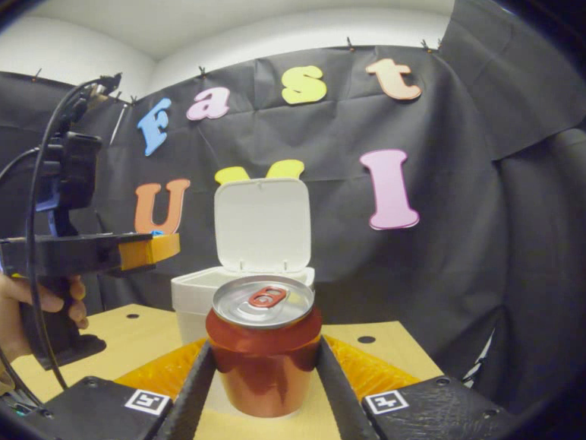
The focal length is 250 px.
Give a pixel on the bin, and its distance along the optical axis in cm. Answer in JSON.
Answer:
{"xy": [194, 297], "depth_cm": 28.6}

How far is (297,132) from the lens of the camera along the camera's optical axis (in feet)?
2.933

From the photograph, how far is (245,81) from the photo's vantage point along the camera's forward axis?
97.9 centimetres

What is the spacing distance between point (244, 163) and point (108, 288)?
98.7 cm

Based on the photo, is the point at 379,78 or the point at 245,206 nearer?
the point at 245,206

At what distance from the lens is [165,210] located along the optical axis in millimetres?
949

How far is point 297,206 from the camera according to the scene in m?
0.466

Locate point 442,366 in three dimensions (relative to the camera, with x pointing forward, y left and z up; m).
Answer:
(0.609, -0.584, -0.596)

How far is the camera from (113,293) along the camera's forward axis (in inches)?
36.47

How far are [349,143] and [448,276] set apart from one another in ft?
2.089

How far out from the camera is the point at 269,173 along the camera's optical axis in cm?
88.7

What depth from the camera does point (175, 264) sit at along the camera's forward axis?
893 mm

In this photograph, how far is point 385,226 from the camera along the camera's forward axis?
0.743 m

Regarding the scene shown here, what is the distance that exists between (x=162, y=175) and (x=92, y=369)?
37.30 inches

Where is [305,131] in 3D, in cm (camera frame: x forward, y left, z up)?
(88.6, -5.5, 39.2)

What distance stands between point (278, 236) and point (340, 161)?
492mm

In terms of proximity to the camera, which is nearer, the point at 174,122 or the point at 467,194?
the point at 467,194

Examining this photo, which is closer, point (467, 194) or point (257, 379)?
point (257, 379)

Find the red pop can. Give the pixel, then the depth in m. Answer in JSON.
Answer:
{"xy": [264, 350], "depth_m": 0.091}

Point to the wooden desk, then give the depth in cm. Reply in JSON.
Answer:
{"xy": [380, 343], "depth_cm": 60.6}
